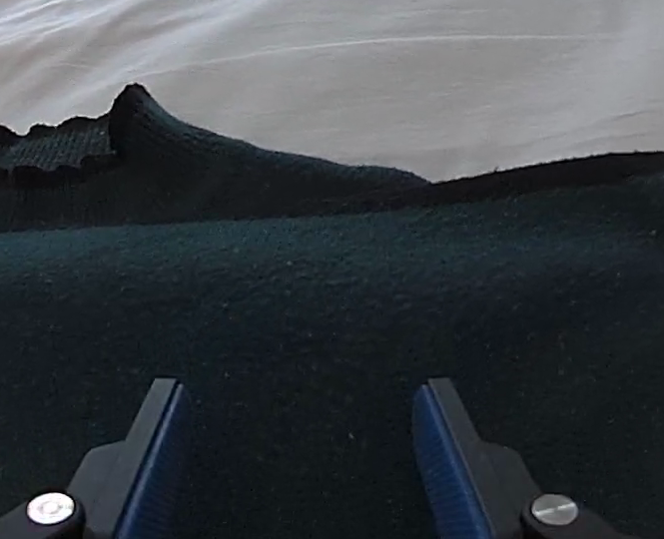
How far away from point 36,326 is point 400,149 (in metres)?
0.144

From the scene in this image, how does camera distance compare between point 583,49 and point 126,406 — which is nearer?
point 126,406

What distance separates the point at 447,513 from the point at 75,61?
0.315 meters

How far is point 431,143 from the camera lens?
9.05 inches

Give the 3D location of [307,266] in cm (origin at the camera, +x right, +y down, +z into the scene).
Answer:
(-0.7, -0.1, 16.6)

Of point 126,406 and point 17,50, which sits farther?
point 17,50

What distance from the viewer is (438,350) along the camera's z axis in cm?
14.5

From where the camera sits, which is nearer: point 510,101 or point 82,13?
point 510,101

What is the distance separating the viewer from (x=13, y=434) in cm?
13.9

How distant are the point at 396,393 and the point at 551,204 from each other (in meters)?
0.079

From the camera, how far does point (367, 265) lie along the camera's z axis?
0.165 metres

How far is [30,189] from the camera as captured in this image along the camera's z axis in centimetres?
22.1

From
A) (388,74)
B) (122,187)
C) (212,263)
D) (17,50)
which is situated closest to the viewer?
(212,263)

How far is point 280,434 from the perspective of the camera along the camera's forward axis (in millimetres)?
137

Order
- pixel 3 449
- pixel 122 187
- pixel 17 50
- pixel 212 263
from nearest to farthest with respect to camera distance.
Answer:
pixel 3 449
pixel 212 263
pixel 122 187
pixel 17 50

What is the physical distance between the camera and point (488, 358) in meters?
0.143

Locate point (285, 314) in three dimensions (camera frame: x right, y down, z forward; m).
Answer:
(-0.012, 0.012, 0.155)

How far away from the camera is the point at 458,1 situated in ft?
0.996

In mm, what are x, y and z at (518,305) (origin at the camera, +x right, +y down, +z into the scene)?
(47, 10, 151)

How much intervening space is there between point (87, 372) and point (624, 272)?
14.5cm

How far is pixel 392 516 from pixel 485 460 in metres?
0.039

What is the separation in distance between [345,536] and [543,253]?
91mm

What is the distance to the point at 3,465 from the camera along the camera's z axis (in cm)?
13.3
